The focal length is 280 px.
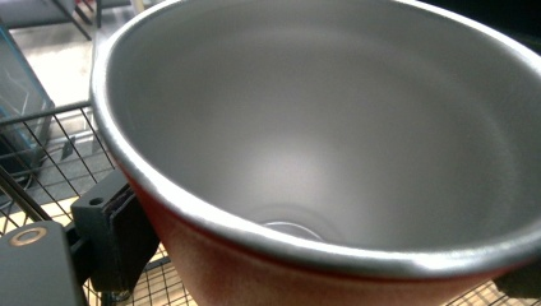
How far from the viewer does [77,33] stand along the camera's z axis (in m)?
2.71

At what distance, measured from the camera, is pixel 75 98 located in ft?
5.81

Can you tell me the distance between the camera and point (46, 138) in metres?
1.40

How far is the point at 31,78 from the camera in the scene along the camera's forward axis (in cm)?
139.8

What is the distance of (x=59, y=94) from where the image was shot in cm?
180.8

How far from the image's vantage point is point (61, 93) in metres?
1.82

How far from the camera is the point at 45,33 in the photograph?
2722mm

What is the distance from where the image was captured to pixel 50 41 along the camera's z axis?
256.2cm

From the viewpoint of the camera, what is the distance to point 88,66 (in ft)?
6.98
